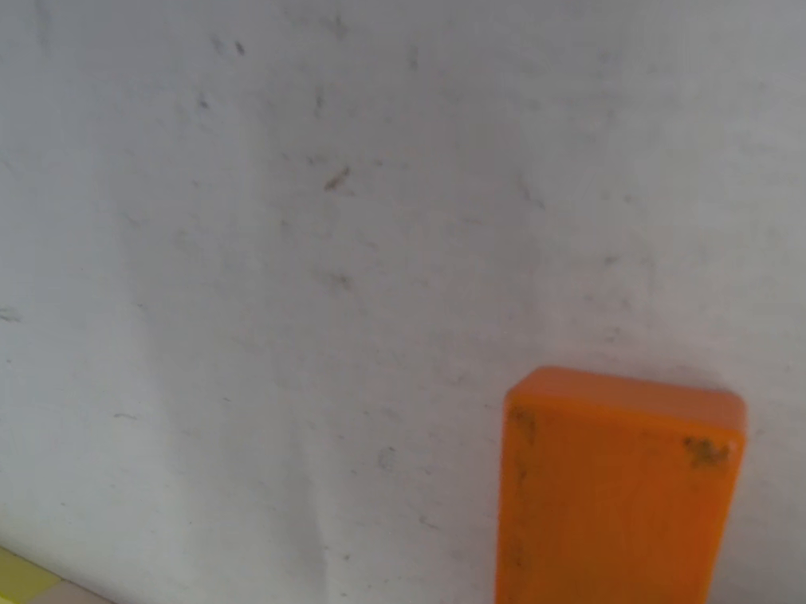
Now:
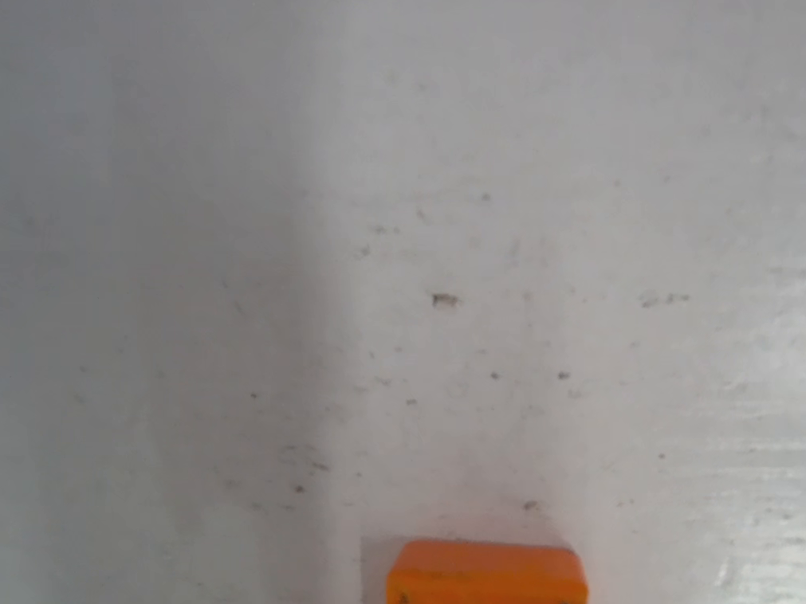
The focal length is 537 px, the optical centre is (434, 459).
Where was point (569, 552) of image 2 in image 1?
moved
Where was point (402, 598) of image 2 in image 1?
moved
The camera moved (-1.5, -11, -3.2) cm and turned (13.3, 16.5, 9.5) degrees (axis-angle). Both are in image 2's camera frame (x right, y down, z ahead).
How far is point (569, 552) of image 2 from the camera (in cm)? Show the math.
In image 1: it moved, so can't triangulate
Depth by eye ≈ 7.8 cm
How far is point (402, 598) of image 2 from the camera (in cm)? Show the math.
In image 1: it moved, so can't triangulate
Depth by eye ≈ 7.1 cm
